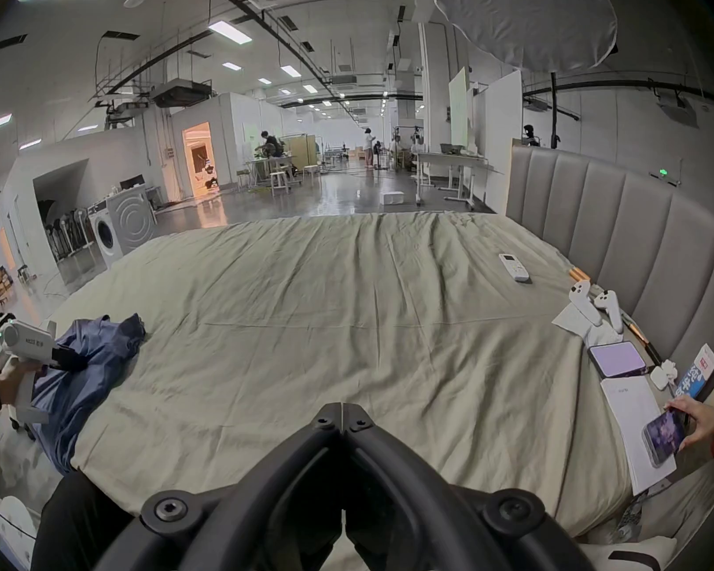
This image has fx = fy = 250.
In three-dimensional space, how far apart are pixel 353,103 and pixel 332,160?
Answer: 1.95 m
Depth reading at pixel 332,160?
Answer: 6.65 m
Please report the distance between the lens and pixel 465,315.
Answer: 0.44 m
What's the depth of pixel 487,196 in this frame?
Answer: 3.04 m
Distance from camera to pixel 353,103: does it exceed 9 m? Answer yes or no.
Answer: no
